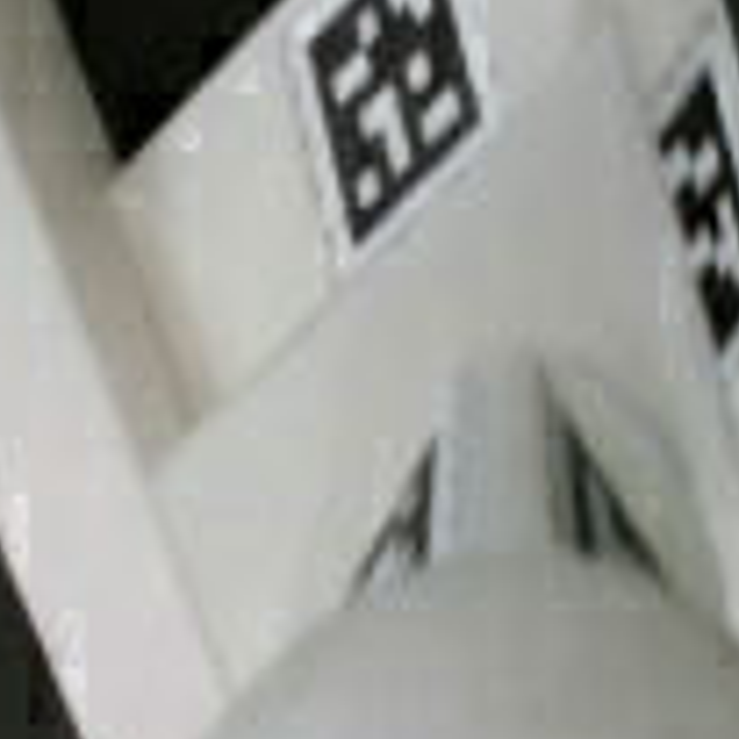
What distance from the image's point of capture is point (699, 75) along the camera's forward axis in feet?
0.516

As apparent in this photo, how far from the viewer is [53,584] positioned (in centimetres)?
15.8

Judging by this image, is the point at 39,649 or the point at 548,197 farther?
the point at 39,649

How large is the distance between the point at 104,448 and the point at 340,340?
0.169ft

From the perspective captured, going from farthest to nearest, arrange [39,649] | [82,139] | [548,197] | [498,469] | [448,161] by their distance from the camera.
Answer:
[39,649], [82,139], [448,161], [548,197], [498,469]

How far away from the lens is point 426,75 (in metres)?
0.155

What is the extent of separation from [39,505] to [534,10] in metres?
0.077

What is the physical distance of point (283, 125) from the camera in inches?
6.55

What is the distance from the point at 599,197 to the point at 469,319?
15 mm

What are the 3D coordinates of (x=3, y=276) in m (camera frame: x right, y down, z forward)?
(-0.048, -0.007, 0.153)

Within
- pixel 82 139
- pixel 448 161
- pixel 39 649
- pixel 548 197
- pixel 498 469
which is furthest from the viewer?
pixel 39 649

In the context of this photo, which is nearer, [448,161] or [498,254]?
[498,254]

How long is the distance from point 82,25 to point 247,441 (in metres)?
0.074

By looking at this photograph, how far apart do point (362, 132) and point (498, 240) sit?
0.048 m

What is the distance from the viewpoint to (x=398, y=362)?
11.6 cm

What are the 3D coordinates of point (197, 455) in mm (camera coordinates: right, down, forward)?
(-18, 5, 120)

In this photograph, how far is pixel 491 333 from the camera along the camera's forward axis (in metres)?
0.114

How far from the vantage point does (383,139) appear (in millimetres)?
156

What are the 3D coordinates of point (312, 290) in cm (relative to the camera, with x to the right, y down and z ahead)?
(-0.8, -0.6, 16.8)

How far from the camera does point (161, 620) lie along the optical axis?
157 mm

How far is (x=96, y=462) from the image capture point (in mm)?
155

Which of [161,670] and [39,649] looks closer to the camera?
[161,670]

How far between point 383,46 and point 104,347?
0.045 meters
